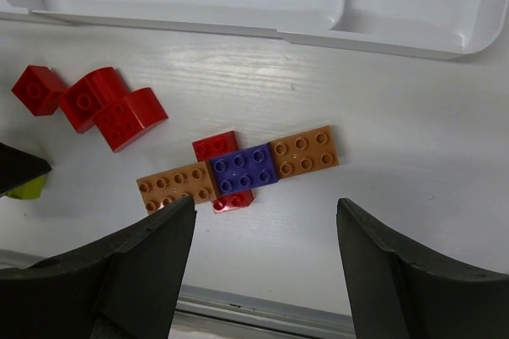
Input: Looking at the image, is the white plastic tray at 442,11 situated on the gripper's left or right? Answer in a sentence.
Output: To bring the tool in line with the white plastic tray at 442,11, nudge it right.
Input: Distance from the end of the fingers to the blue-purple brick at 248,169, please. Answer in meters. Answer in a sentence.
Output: From the fingertips, the distance to the blue-purple brick at 248,169 comes to 0.109 meters.
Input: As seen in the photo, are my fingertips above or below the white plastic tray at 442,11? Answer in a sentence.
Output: In the photo, the fingertips are below the white plastic tray at 442,11.
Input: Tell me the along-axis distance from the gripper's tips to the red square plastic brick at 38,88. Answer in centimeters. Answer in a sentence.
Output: Along the gripper's pointing direction, the red square plastic brick at 38,88 lies ahead of the fingertips by 15.0 centimeters.
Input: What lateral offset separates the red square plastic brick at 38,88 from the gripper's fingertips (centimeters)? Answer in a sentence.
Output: Measured sideways from the fingers, the position of the red square plastic brick at 38,88 is 20.4 centimeters to the left.
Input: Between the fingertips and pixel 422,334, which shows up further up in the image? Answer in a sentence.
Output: The fingertips are further up in the image.
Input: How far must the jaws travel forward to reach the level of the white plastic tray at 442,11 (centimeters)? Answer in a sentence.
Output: Along the gripper's pointing direction, the white plastic tray at 442,11 lies ahead of the fingertips by 15.0 centimeters.
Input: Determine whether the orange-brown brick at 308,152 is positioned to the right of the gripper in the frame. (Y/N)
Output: Y
